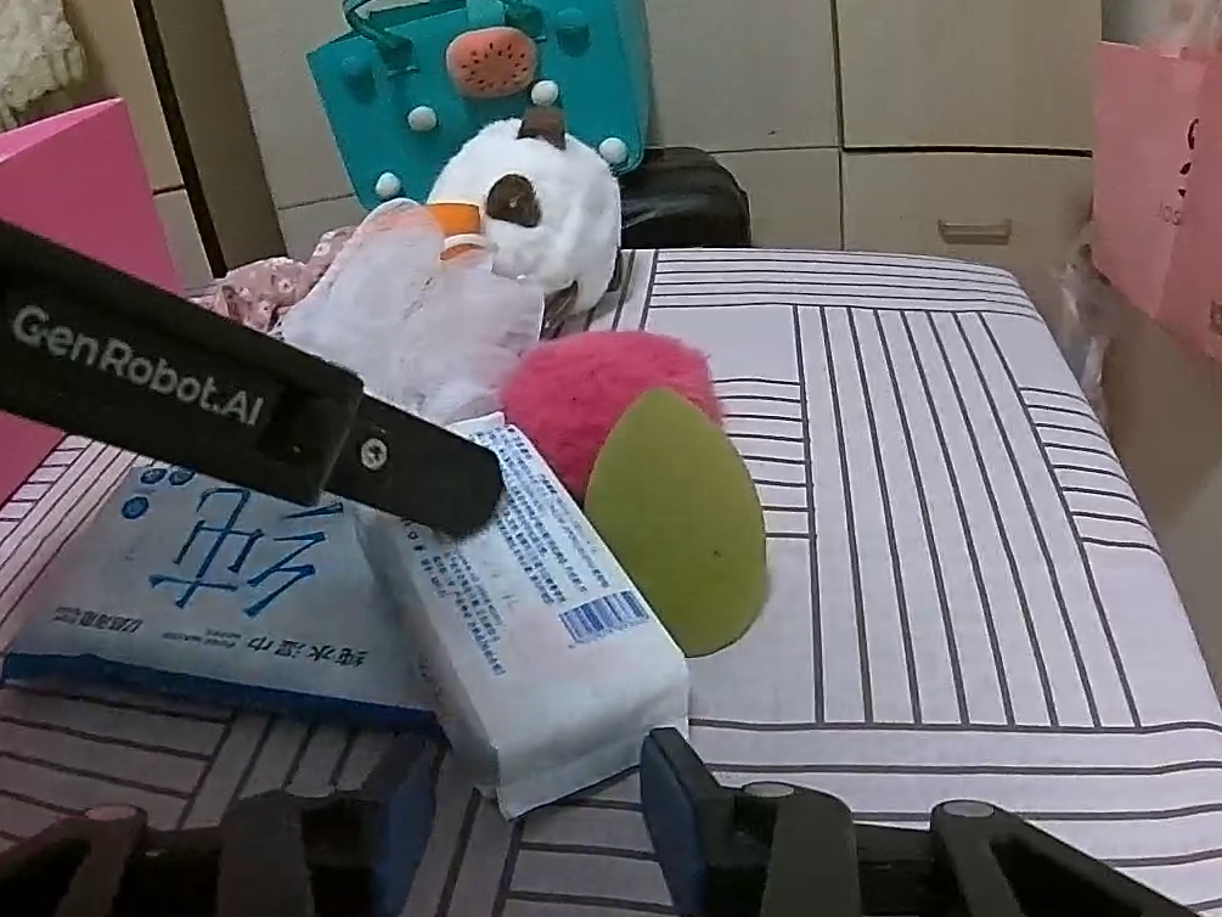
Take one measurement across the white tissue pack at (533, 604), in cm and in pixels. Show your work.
Real size ~ 4.4 cm
Opposite edges: (429, 679), (609, 552)
Size in the image = sqrt((609 - 429)**2 + (679 - 552)**2) = 220 px
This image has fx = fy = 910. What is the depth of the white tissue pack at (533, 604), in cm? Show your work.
Distance from the camera = focal length * real size / size in the image = 910 * 4.4 / 220 = 18.2 cm
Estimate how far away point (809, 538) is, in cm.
21.8
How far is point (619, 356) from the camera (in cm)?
22.0
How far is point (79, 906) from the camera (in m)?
0.067
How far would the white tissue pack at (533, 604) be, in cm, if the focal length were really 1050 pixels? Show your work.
Distance from the camera = focal length * real size / size in the image = 1050 * 4.4 / 220 = 21.0 cm
